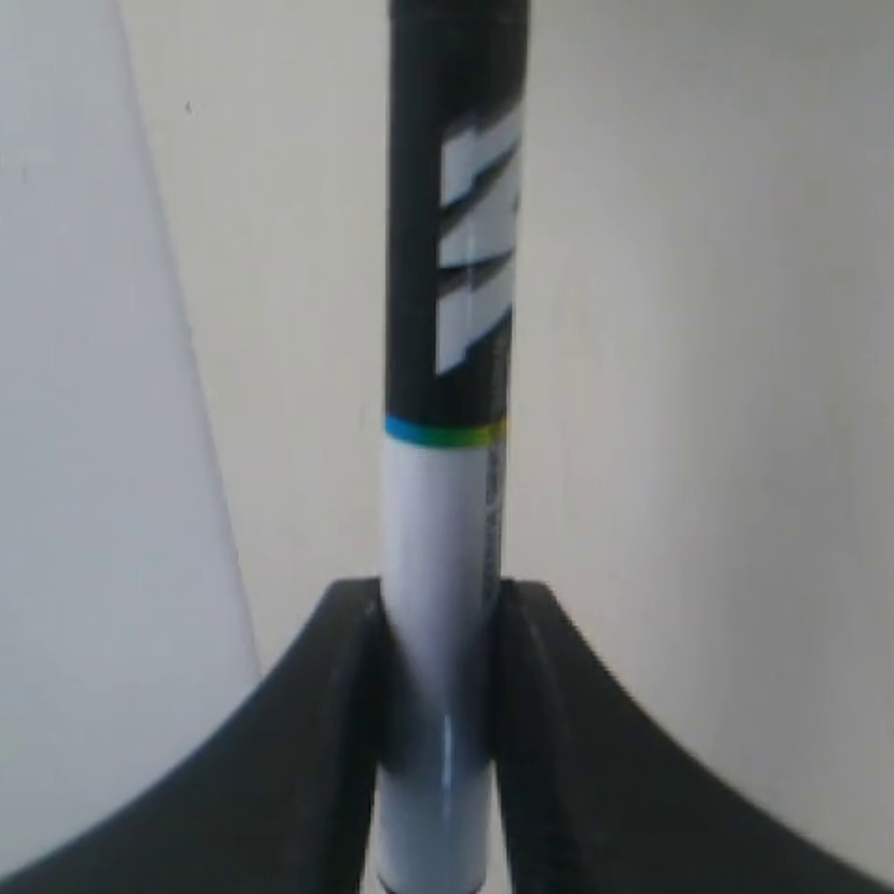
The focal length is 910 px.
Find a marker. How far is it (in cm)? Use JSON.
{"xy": [460, 51], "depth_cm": 8.4}
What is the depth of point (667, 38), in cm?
13.2
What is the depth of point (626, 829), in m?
0.067
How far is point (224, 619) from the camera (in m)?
0.280
